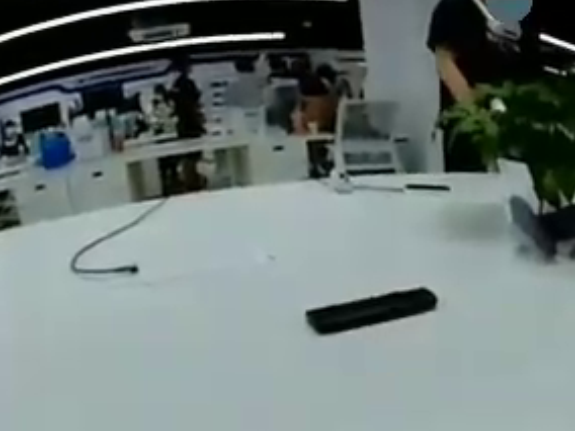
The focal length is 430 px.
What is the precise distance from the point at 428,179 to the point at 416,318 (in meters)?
0.842

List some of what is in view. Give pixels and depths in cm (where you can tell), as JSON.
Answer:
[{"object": "grey cable", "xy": [96, 272]}, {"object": "person", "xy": [486, 39]}, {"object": "remote", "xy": [373, 312], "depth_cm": 43.4}]

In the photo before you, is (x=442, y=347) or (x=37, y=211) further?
(x=37, y=211)

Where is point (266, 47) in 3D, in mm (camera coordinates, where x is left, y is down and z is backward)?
(188, -1920, -4610)

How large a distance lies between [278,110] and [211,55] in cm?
179.9

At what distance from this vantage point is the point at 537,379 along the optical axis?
31.8cm

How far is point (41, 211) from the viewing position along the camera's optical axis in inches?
91.02

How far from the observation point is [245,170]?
2.797 meters

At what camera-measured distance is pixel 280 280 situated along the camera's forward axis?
0.549 m

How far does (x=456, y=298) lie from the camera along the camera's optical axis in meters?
0.474

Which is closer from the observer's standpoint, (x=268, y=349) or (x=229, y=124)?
(x=268, y=349)

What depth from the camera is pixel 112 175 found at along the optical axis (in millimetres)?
2449

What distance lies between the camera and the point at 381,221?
796 millimetres

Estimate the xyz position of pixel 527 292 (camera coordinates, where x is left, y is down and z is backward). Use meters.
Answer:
(-0.311, 0.081, -0.484)

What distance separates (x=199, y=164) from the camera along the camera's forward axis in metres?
3.284

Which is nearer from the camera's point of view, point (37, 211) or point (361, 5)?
point (37, 211)

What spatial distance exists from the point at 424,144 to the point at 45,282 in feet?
8.683

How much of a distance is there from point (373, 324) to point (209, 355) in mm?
170
